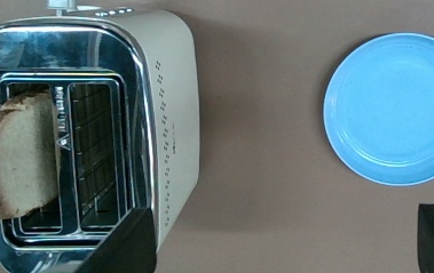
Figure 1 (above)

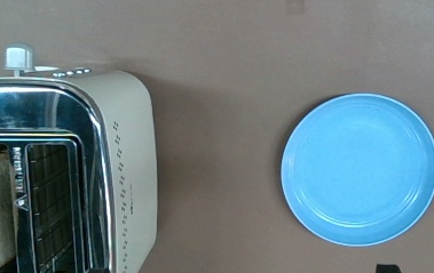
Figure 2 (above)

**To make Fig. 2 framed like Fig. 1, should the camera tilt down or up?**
Down

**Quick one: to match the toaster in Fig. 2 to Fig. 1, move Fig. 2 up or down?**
Up

